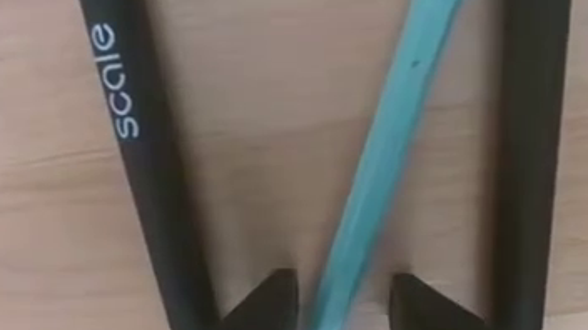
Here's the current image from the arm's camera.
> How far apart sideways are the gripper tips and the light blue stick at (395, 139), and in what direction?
0.7 cm to the right
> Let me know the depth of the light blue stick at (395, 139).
approximately 9.2 cm
